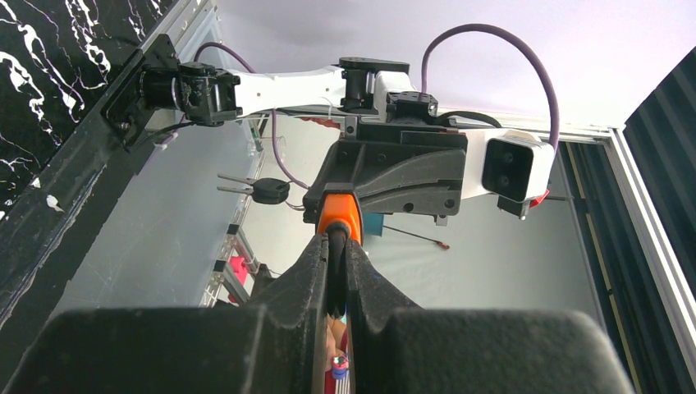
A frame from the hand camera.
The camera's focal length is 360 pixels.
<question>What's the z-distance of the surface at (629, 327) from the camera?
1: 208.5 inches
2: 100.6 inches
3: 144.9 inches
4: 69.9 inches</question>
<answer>2</answer>
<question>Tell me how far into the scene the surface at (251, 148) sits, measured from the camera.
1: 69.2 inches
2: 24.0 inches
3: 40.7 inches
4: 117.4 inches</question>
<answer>3</answer>
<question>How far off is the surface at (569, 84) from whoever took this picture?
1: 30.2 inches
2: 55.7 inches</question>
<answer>1</answer>
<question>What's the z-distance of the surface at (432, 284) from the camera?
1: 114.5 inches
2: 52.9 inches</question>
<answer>1</answer>
